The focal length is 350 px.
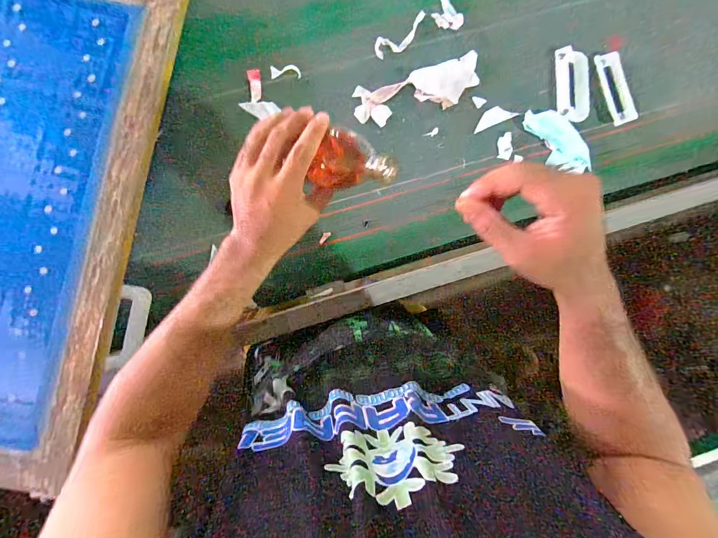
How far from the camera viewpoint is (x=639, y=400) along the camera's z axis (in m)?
0.323

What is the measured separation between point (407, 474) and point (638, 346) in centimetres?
23.8

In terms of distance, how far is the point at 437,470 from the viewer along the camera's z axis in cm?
25.2

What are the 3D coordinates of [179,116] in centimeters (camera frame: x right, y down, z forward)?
(-26.8, -22.9, 53.0)

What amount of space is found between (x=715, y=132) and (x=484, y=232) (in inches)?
32.90

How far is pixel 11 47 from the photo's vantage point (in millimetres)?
504

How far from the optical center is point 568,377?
1.165ft

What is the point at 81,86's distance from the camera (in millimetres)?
502

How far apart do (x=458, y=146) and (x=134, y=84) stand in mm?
498

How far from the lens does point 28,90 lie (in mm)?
499

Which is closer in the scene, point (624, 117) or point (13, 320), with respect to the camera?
point (13, 320)

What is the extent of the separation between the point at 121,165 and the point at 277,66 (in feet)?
0.920

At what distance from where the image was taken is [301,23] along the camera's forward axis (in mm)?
569

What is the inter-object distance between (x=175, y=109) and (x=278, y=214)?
0.314 meters

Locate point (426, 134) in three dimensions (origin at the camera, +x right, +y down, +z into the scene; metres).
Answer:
(0.112, -0.223, 0.588)

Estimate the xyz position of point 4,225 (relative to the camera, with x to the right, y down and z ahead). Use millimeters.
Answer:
(-484, -59, 484)

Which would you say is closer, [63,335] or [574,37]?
[63,335]

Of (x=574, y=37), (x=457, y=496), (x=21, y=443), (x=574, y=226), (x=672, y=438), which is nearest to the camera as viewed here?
(x=457, y=496)

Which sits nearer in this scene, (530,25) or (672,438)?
(672,438)

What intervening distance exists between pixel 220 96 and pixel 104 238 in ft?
0.889

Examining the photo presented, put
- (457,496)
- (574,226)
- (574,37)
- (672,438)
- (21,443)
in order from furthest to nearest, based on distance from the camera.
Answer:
(574,37) > (21,443) > (672,438) > (574,226) > (457,496)

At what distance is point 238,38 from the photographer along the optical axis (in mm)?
552

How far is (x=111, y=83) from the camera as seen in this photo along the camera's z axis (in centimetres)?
50.2
